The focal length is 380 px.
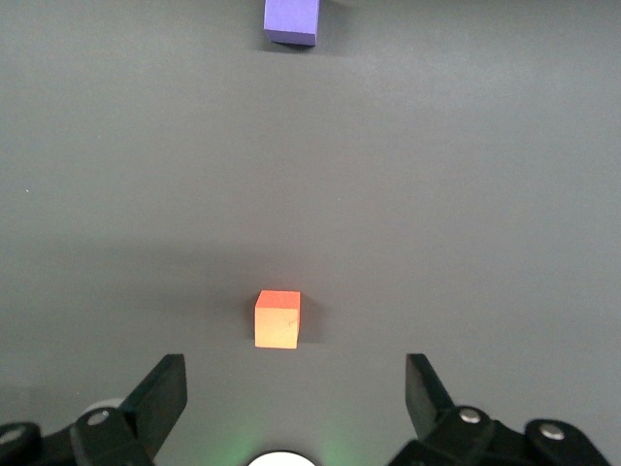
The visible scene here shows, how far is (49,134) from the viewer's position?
53.0cm

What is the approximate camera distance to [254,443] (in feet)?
2.118

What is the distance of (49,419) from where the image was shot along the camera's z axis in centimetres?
64.2

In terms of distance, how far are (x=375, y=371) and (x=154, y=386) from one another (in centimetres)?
53.4

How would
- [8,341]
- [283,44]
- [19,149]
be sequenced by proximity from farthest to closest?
[8,341], [19,149], [283,44]

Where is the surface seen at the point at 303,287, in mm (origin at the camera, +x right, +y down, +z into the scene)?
(-15, 82, 575)

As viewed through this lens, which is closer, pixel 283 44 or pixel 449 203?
pixel 283 44

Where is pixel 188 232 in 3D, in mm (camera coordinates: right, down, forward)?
(-185, -3, 559)

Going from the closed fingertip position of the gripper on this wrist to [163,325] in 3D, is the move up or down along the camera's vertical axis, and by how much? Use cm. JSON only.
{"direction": "down", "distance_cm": 8.6}

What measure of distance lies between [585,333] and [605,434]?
0.194m

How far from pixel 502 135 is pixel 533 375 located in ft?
1.267

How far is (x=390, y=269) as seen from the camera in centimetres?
56.5

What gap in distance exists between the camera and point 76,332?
602 mm

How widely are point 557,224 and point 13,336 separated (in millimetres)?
866

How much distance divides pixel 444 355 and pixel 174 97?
561 mm

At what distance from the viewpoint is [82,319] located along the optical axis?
59.7 centimetres

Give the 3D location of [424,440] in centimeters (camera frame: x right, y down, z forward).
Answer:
(2.8, 5.1, 9.3)

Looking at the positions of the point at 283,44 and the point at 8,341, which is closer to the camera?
the point at 283,44

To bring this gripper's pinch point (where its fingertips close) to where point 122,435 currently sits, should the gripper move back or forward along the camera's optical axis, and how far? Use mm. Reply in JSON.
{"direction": "back", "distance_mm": 64}

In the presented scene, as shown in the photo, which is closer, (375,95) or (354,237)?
(375,95)

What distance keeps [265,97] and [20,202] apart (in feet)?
1.306

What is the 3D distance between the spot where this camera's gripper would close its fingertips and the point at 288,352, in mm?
458

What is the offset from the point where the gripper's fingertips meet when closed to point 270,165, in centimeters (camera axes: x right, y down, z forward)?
(-5.0, -15.7, 36.9)

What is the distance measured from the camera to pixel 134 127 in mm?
525

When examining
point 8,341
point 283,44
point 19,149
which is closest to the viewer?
point 283,44

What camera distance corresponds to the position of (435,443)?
9.3cm

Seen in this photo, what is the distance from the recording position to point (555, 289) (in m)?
0.566
